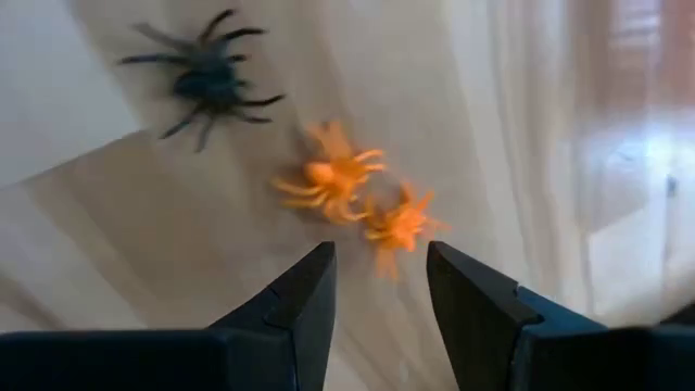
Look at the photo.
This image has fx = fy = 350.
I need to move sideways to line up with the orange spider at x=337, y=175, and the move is 0.6in to the left.
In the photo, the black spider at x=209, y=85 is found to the left of the gripper.
